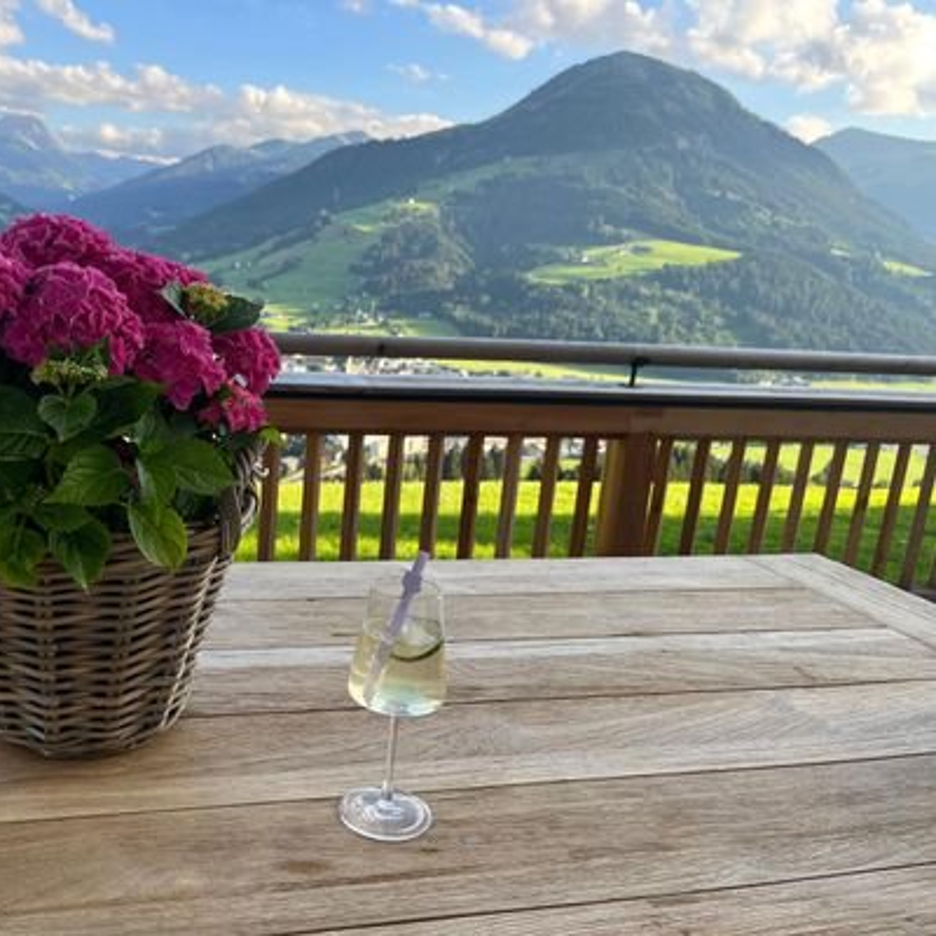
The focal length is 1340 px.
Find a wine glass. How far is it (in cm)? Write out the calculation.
Position in the image: (396, 693)
Opposite edges: (382, 841), (410, 574)
Size in the image = √((410 − 382)² + (841 − 574)²) = 268 px
Physical size ≈ 24.0 cm
Depth = focal length × physical size / size in the image = 1340 × 24.0 / 268 = 120.0 cm
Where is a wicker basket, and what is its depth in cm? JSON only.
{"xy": [87, 639], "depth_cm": 120.9}
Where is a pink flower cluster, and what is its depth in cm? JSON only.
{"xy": [31, 319], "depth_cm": 110.9}
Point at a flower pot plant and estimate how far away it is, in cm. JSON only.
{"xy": [50, 459], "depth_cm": 112.6}
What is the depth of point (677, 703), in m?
1.48
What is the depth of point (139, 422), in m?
1.14
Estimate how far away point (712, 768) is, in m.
1.33
